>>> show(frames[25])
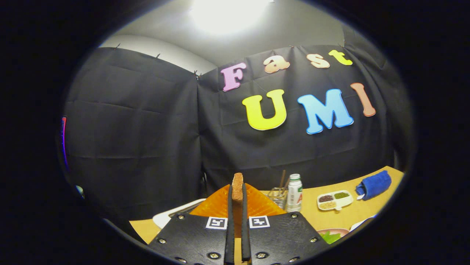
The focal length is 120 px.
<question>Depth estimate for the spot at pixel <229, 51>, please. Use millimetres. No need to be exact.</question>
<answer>1543</answer>
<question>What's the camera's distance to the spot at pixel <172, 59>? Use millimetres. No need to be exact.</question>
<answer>1063</answer>
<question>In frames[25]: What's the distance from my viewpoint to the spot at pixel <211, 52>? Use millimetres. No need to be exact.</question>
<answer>1541</answer>
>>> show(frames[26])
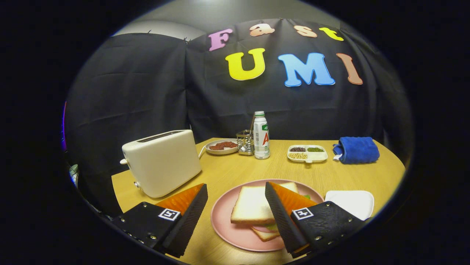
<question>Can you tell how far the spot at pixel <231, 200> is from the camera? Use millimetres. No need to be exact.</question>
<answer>212</answer>
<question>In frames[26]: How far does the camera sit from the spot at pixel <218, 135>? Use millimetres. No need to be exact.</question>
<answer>894</answer>
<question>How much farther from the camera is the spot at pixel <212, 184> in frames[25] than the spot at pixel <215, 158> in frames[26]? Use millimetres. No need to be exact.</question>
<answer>357</answer>
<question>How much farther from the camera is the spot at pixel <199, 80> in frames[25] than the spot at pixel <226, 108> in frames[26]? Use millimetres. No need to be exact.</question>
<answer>295</answer>
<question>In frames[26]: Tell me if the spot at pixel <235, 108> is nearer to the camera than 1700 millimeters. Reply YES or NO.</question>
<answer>YES</answer>
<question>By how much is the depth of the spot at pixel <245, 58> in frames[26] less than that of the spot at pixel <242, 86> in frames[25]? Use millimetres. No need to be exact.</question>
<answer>192</answer>
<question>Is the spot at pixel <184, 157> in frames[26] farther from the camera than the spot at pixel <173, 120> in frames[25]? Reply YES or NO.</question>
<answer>NO</answer>
